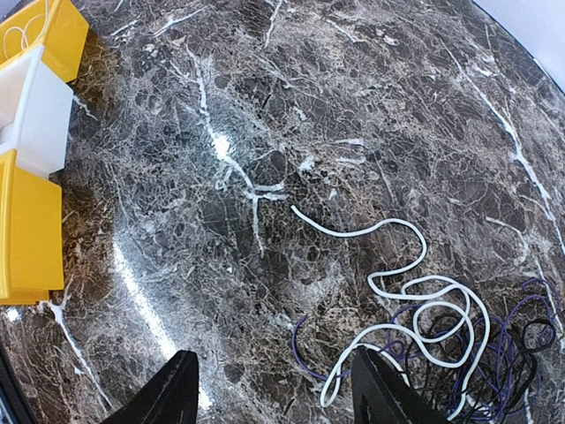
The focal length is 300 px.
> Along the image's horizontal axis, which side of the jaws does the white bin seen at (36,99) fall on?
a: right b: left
b
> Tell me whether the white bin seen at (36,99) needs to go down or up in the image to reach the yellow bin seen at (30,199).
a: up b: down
b
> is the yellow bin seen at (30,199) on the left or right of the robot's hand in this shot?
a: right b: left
b
